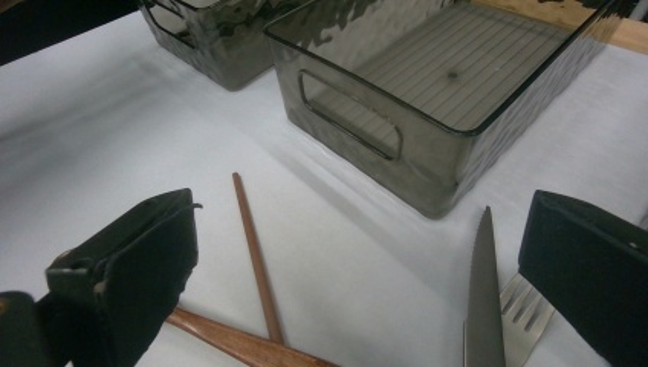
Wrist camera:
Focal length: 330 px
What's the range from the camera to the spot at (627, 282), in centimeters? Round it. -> 6
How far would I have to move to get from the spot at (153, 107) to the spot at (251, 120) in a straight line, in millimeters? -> 100
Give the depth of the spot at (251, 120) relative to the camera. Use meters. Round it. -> 0.28
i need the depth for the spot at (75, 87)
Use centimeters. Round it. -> 34
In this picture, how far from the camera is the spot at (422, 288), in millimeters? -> 182
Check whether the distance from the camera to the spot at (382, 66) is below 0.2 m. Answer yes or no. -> No
